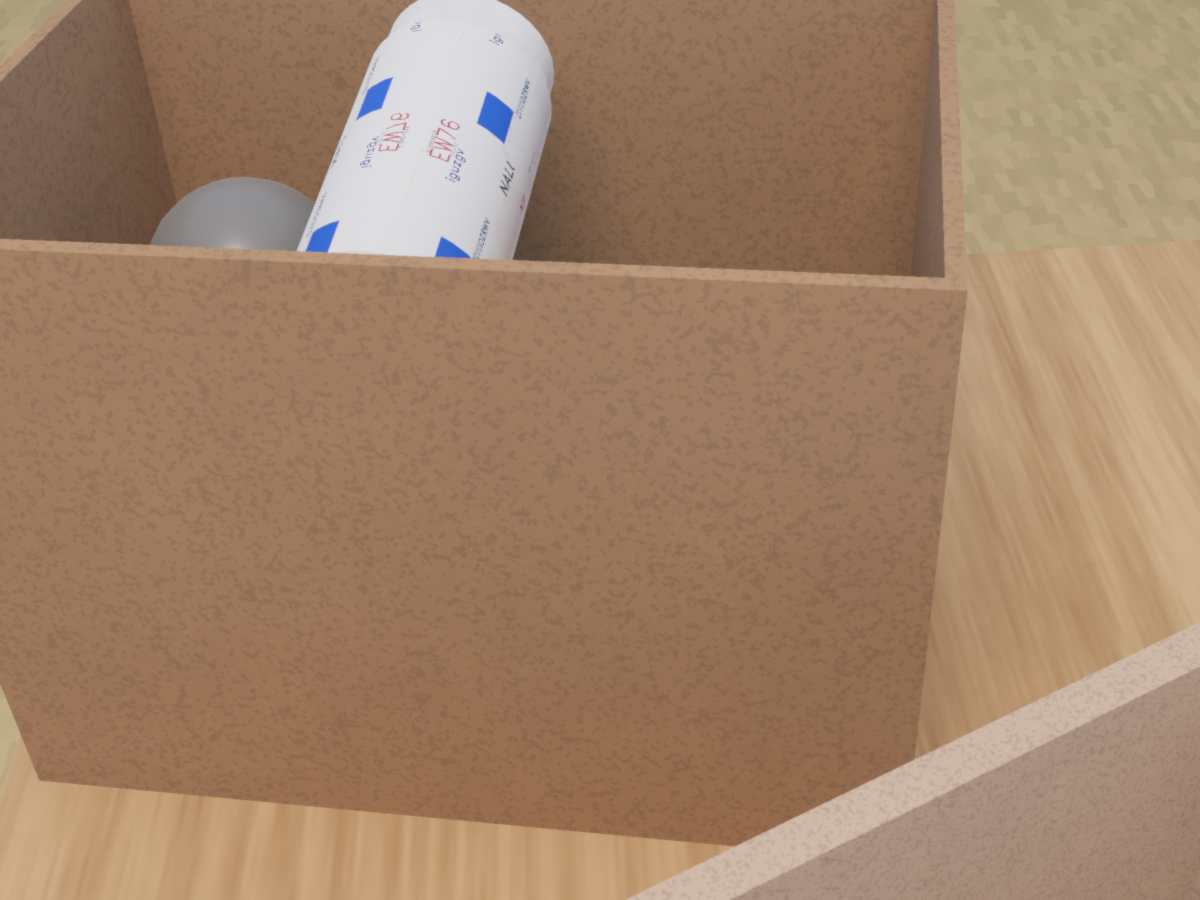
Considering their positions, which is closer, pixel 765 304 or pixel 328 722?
pixel 765 304

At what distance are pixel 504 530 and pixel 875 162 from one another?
21.9 centimetres

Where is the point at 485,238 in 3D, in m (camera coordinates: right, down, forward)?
(-0.033, -0.062, 0.466)

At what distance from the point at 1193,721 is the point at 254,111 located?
40.7 cm

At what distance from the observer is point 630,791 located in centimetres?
51.9

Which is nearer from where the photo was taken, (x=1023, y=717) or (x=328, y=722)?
(x=1023, y=717)

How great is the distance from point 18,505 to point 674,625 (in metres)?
0.20

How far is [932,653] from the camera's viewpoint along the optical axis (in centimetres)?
59.2

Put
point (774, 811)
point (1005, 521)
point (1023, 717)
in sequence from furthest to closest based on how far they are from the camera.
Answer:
1. point (1005, 521)
2. point (774, 811)
3. point (1023, 717)

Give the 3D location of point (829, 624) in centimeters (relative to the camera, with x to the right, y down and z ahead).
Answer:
(6.6, 5.0, 45.9)

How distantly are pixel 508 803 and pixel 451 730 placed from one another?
38mm

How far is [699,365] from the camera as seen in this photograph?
409 millimetres

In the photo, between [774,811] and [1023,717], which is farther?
[774,811]

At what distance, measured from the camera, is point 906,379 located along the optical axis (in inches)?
15.84

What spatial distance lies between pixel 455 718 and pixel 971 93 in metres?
2.49

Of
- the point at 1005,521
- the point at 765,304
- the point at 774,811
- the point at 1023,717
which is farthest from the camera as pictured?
the point at 1005,521

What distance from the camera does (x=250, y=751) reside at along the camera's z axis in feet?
1.76

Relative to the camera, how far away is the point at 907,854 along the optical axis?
33.5cm

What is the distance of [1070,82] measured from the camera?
9.209ft

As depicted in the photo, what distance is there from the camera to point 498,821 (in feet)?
1.77

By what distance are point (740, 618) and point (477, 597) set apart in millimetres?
78

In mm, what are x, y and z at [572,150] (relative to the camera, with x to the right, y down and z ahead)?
(-10, -112, 597)

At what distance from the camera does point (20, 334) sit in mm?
438
